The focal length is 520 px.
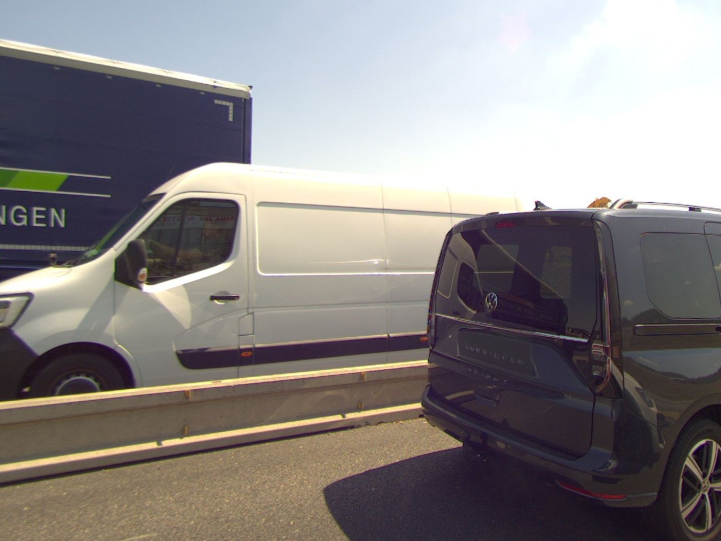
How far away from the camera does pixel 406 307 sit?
2009 millimetres

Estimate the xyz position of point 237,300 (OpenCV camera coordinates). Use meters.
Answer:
(-1.16, 0.27, 5.01)

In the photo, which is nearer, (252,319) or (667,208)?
(667,208)

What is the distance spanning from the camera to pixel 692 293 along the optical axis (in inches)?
107

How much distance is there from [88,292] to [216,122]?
3.42m

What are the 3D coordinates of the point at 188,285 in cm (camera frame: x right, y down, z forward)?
(-156, 14, 484)

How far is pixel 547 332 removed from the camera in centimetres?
215

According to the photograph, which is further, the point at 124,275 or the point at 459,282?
the point at 124,275

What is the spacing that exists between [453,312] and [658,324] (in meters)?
1.25

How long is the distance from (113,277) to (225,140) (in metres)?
3.33

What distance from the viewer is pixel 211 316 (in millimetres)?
4882

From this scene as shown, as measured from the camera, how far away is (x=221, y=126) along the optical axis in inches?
308

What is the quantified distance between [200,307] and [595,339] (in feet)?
11.6

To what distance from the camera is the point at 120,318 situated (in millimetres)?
4723

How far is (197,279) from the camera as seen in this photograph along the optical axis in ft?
16.0

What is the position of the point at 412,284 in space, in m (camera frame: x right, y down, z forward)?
(0.22, 0.06, 2.15)

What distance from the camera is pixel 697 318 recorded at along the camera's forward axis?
8.93 feet

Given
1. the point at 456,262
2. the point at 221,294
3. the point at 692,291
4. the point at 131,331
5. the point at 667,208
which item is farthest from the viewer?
the point at 221,294

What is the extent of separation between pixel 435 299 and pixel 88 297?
422 centimetres

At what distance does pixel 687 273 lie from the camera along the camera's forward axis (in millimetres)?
2689

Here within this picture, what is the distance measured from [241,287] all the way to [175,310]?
0.61m

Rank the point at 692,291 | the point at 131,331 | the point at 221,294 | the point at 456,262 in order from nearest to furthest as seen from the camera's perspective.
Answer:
the point at 456,262 < the point at 692,291 < the point at 131,331 < the point at 221,294

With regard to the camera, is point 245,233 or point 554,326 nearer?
point 554,326
